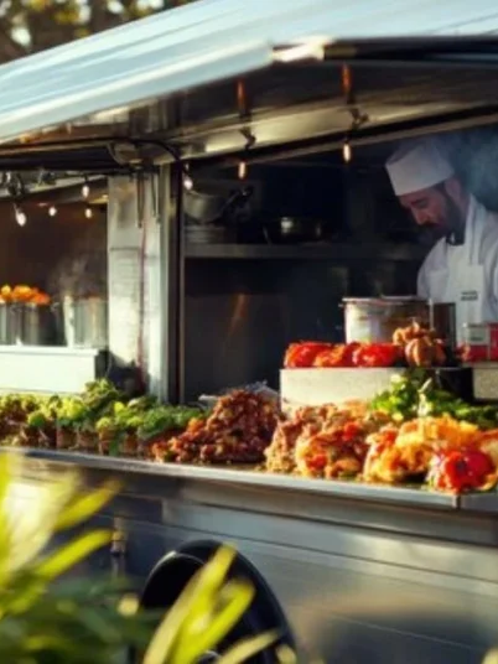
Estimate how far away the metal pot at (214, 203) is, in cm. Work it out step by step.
Opposite edges: (183, 207), (250, 203)
Actual size: about 28.2 cm
Size in pixels = sqrt((250 - 183)^2 + (207 - 203)^2) = 67 px
Focal length: about 2000 px
Depth = focal length * actual size / size in pixels = 2000 * 28.2 / 67 = 841.8 cm
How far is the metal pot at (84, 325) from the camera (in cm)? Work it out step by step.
Opposite edges: (84, 296), (84, 348)
Actual size: about 23.3 cm
Size in pixels = 348 - 296 = 52 px
Depth = focal length * actual size / size in pixels = 2000 * 23.3 / 52 = 896.2 cm
